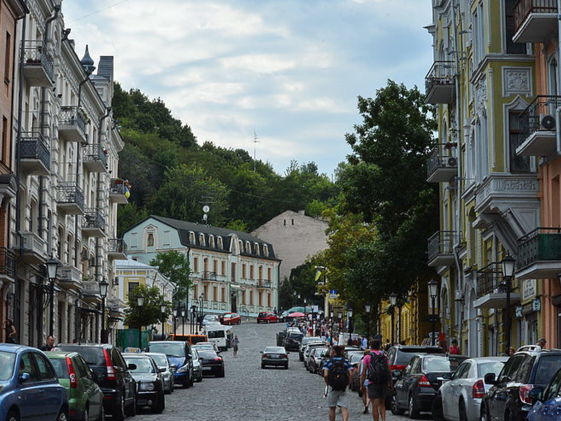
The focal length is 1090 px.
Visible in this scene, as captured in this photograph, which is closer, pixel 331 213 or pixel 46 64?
pixel 46 64

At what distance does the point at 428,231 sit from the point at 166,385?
21.2 meters

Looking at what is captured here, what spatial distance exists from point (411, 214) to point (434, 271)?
3.02 metres

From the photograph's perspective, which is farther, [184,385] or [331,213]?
[331,213]

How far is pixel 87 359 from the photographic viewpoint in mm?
23855

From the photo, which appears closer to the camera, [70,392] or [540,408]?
[540,408]

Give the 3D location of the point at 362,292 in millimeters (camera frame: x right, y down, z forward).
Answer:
(4171, 4207, 55757)

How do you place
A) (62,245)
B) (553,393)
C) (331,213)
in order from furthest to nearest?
1. (331,213)
2. (62,245)
3. (553,393)

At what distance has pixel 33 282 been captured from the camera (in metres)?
43.1

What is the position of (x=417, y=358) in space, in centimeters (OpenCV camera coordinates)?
(339, 368, 2713)

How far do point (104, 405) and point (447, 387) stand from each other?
7378mm

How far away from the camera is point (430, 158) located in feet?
153

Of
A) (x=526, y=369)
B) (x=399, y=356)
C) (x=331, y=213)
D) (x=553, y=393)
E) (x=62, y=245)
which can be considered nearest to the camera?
(x=553, y=393)

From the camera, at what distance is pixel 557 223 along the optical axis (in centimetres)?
3300

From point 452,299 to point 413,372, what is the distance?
2258 centimetres

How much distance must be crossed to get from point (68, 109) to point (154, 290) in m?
29.5

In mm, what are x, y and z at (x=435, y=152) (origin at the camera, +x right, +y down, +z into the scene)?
(6529, -2422, 45964)

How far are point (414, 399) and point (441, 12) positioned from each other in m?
26.6

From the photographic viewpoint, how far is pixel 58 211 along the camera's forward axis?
5118 cm

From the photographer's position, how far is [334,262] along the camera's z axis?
74195 millimetres

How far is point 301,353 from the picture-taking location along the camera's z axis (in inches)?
2879

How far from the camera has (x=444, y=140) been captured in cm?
4912

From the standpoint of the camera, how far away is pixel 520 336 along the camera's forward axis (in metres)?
37.2
